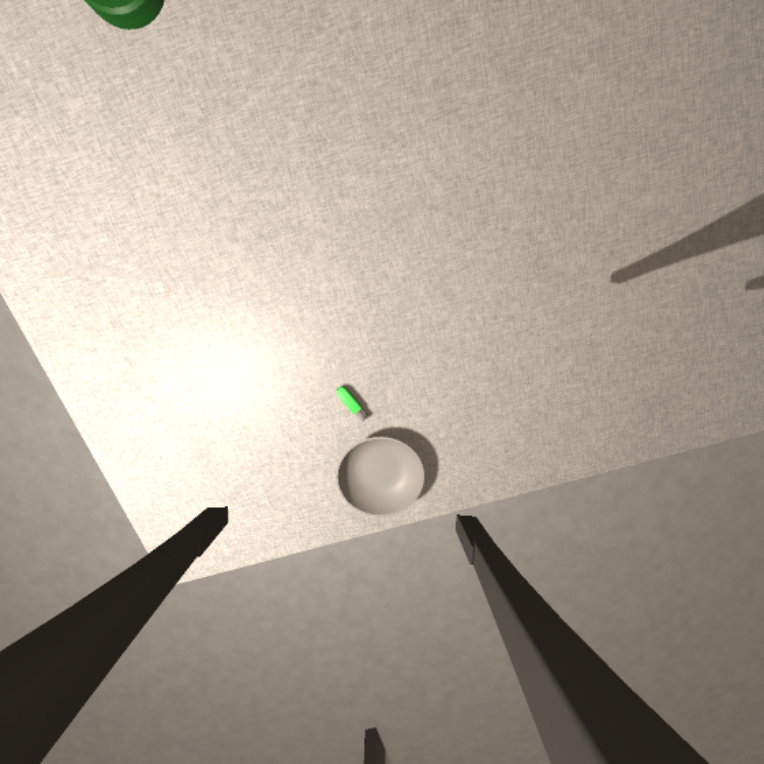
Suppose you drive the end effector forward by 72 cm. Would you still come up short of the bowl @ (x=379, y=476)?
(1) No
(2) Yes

1

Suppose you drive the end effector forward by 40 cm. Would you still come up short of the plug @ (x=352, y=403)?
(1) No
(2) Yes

1

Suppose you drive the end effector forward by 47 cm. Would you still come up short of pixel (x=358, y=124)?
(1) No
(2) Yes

1

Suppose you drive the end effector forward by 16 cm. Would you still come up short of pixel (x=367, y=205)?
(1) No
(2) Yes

2

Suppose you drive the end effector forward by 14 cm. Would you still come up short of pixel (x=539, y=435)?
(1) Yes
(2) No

1

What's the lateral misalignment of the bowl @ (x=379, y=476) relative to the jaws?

0.7 in to the right

